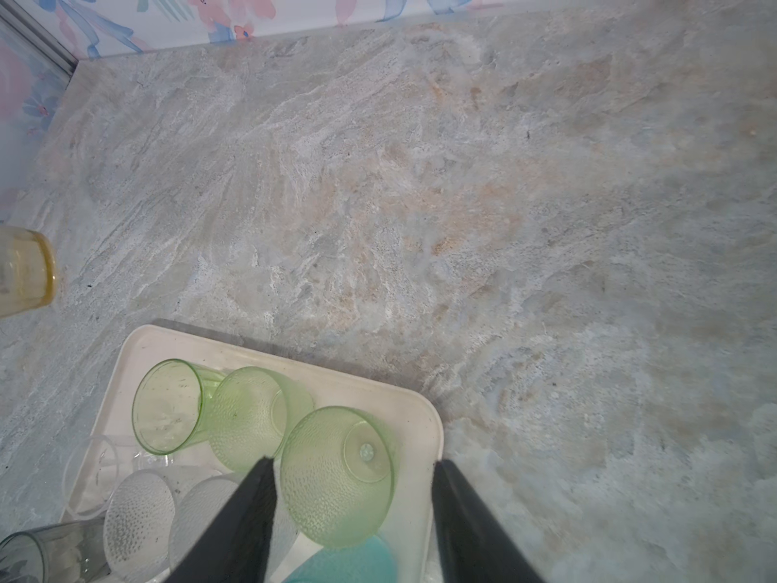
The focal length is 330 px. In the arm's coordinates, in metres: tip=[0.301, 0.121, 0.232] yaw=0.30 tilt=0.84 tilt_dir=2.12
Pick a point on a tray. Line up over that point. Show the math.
Tray: at (153, 343)
Where the gripper would land: (416, 432)
Offset right in the image ≈ -0.310 m
Offset up in the image ≈ 0.094 m
Image right, in the arm's axes = (cos(yaw), sin(yaw)) = (cos(0.30), sin(0.30)) = (0.955, 0.296)
Image up, in the arm's axes = (-sin(yaw), cos(yaw)) = (-0.296, 0.955)
Move = offset right * image right + offset up * image up = -0.310 * (0.955, 0.296) + 0.094 * (-0.296, 0.955) = (-0.324, -0.002) m
New position = tip + move = (0.301, 0.121) + (-0.324, -0.002) = (-0.023, 0.119) m
Distance to move = sqrt((-0.324)^2 + (-0.002)^2) = 0.324 m
Lined up before moving (within 0.02 m)? 0.324 >= 0.02, so no
